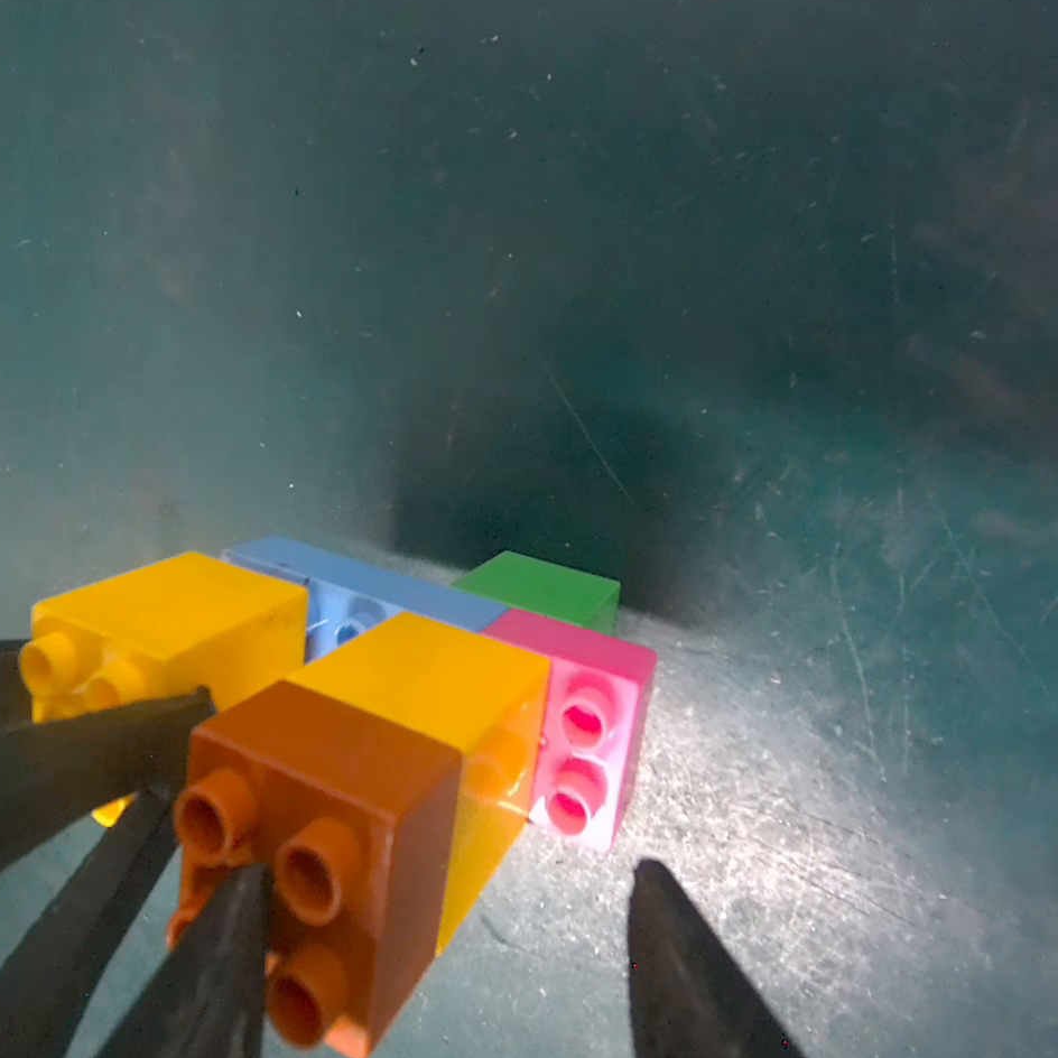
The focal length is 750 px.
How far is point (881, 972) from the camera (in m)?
0.168
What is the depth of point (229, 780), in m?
0.090
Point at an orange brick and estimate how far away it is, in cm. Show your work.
Position in the image: (318, 791)
Opposite edges: (180, 838), (443, 901)
Span in pixels = sqrt((443 - 180)^2 + (901 - 838)^2) = 270 px
Physical span: about 3.4 cm
Depth = focal length * physical span / span in pixels = 750 * 3.4 / 270 = 9.4 cm
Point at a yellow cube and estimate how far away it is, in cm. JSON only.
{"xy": [453, 684], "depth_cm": 11.2}
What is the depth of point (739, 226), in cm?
16.2
